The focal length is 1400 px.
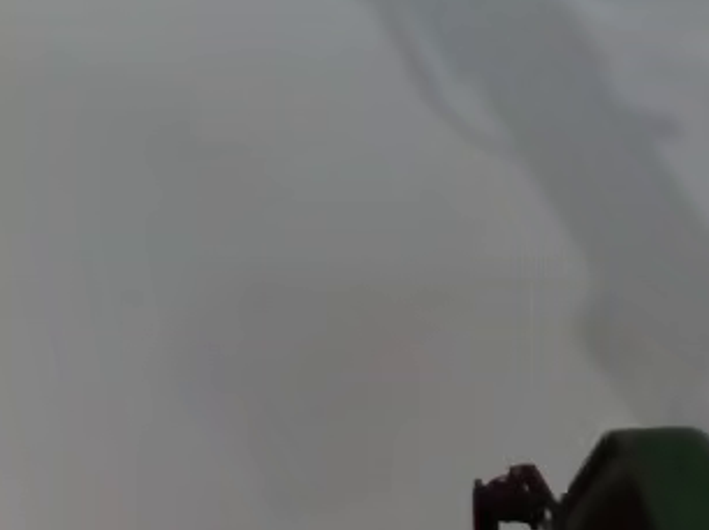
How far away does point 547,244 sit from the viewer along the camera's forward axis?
1.179 feet

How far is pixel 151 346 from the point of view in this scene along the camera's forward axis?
287 millimetres

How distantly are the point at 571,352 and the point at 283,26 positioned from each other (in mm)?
112

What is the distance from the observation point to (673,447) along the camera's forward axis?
8.88 inches

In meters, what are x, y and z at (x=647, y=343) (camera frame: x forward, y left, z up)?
(0.355, -0.074, -0.020)

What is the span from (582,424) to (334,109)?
0.099m

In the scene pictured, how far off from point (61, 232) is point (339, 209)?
0.231 ft

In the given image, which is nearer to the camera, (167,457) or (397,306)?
(167,457)

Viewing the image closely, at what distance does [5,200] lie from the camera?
0.292 m

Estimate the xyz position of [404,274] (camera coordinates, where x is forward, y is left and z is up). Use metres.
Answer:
(0.331, -0.012, -0.002)

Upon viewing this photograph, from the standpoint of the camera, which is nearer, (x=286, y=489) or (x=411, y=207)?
(x=286, y=489)

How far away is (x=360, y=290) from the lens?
322 millimetres

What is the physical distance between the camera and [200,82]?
33.7cm

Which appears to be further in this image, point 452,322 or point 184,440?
point 452,322

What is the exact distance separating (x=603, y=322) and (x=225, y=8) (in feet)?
0.410

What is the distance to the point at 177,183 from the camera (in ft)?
1.035

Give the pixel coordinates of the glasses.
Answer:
(506,505)

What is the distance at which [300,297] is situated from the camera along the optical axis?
0.312 meters
